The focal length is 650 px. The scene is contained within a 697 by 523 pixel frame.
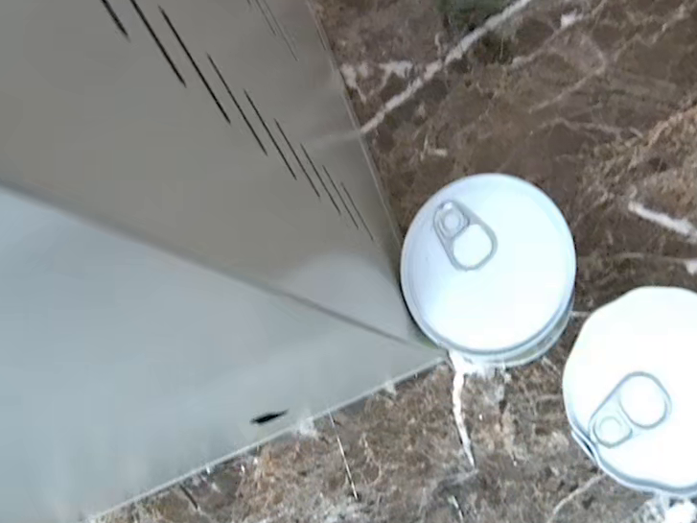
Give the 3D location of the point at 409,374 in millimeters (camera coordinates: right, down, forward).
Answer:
(34, 56, 333)

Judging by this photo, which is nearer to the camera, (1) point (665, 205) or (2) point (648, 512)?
(2) point (648, 512)

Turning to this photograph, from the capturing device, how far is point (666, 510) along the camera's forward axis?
0.284m

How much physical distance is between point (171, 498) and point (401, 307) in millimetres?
186

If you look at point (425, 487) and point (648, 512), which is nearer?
point (648, 512)

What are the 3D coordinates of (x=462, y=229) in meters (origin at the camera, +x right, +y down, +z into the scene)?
(0.051, -0.012, 0.281)

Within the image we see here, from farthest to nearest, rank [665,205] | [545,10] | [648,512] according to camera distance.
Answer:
1. [545,10]
2. [665,205]
3. [648,512]

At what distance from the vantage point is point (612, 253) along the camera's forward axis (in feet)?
1.029

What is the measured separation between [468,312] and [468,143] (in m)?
0.112

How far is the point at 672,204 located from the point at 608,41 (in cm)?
8.9

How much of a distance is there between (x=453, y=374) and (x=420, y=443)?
0.124 ft

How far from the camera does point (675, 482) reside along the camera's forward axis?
0.768ft

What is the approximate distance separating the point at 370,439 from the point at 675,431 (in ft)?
0.506

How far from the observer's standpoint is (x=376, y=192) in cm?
34.6

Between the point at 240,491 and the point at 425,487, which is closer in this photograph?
the point at 425,487

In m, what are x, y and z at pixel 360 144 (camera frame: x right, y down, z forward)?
(0.008, -0.061, 0.364)

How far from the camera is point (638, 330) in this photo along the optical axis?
24.7 cm

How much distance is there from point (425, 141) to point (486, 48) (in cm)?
5.9

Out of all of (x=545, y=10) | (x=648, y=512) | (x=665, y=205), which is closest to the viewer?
(x=648, y=512)

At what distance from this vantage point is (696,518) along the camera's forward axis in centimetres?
27.9

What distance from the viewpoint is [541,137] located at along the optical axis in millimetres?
337

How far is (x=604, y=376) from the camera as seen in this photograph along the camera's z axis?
24.8 centimetres

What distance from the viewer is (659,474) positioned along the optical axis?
0.775 ft
